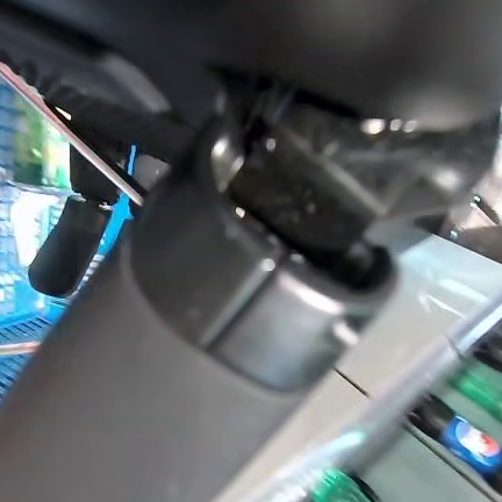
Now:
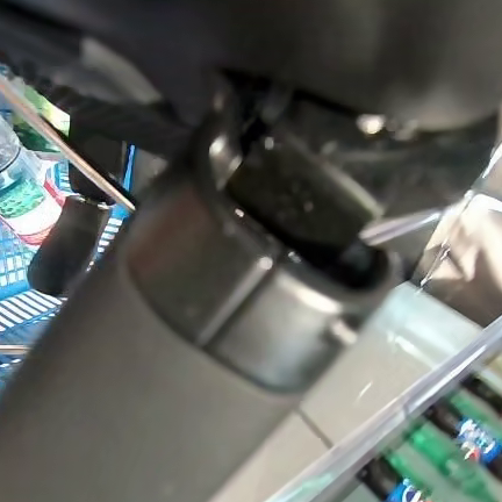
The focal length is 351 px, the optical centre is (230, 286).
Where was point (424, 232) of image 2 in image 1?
hidden
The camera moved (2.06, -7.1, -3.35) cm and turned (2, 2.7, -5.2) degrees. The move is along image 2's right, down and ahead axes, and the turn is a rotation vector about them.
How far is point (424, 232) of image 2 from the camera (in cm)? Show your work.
In image 1: hidden, so can't triangulate
Depth ≈ 130.8 cm
